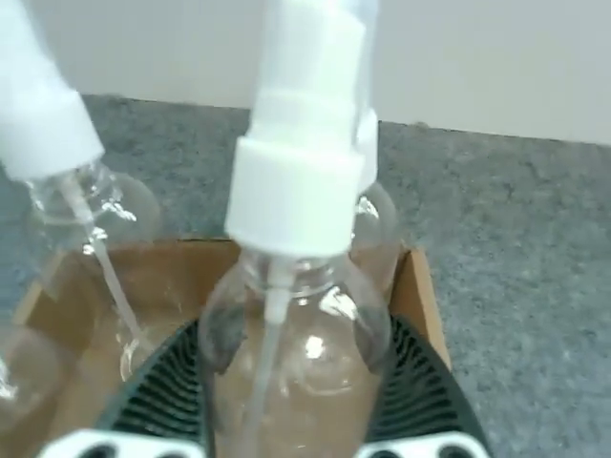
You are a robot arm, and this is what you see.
How far back from the lens is the bottle at pixel (297, 354) in centimeters? Just the number. 8.2
Please tell me the depth of the spot at (516, 118) as seen from the camera. [centimeters] Just the number. 30.5
Can you tell me which is farther away, the spot at (558, 271) or the spot at (269, 396)? spot at (558, 271)
I'd like to know the distance between the bottle at pixel (297, 354) and the spot at (289, 385). [centimeters] Just the number. 0.6
between the spot at (84, 355) and the spot at (289, 385) which is further from camera spot at (84, 355)
Measure how far the spot at (269, 396) and the spot at (530, 15) are from each other. [centimeters] Just the number. 27.9
